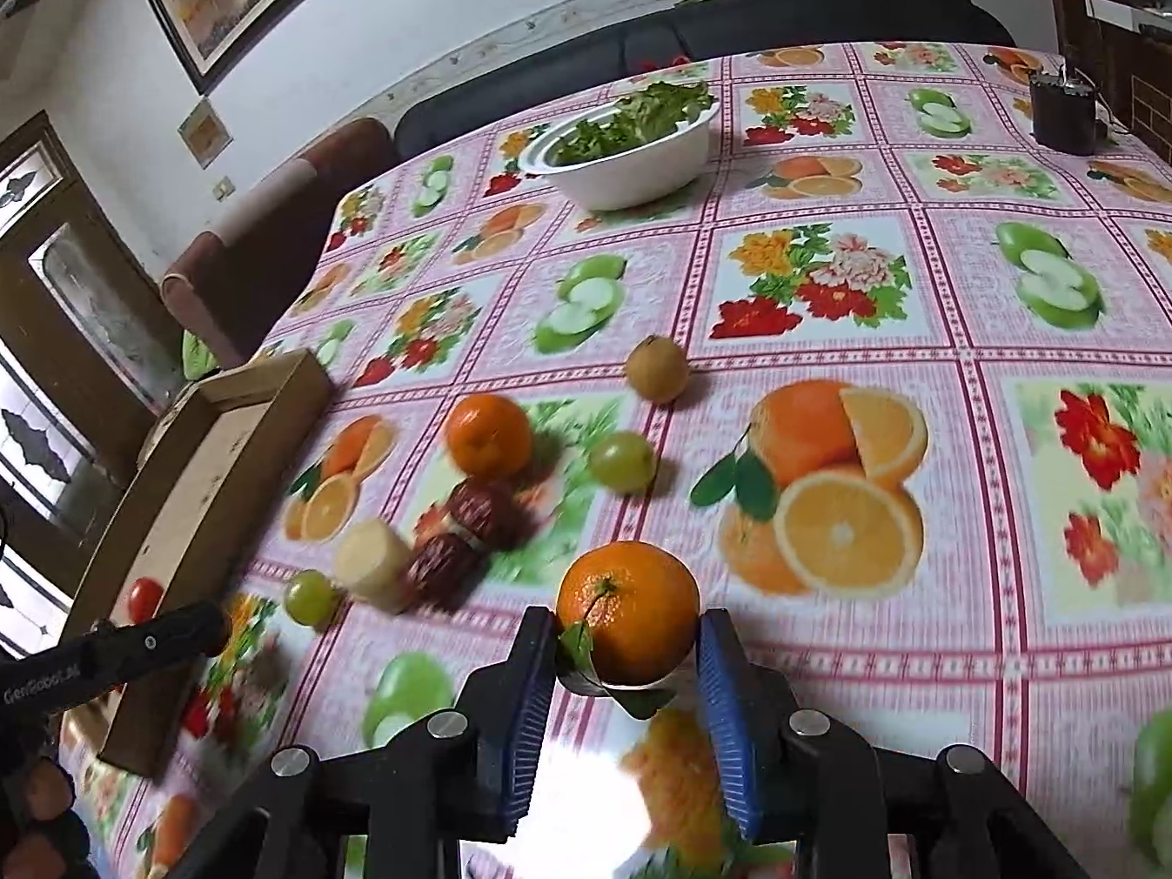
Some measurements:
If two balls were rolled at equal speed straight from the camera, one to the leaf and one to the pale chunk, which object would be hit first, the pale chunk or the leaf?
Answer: the leaf
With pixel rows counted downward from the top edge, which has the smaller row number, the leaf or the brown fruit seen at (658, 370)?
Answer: the brown fruit
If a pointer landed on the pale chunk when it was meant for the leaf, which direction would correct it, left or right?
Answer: right
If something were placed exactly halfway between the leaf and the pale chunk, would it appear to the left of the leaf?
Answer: yes
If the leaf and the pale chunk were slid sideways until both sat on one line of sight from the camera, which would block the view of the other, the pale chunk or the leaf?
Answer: the leaf
